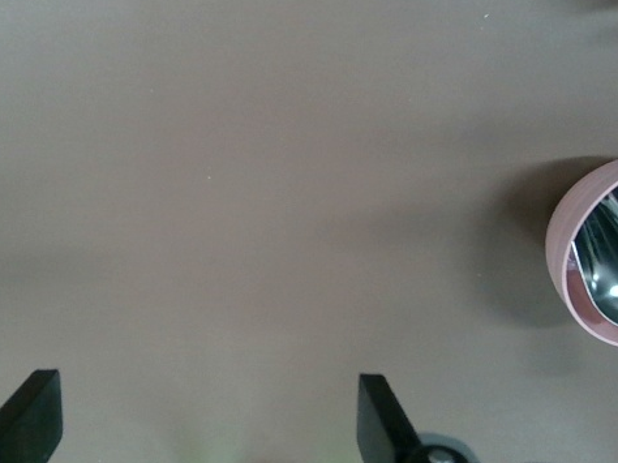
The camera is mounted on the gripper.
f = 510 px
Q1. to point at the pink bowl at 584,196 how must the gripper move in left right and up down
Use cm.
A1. 32.7 cm to the right, 3.0 cm up

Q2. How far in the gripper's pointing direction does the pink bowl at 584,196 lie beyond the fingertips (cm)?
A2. 30.4 cm

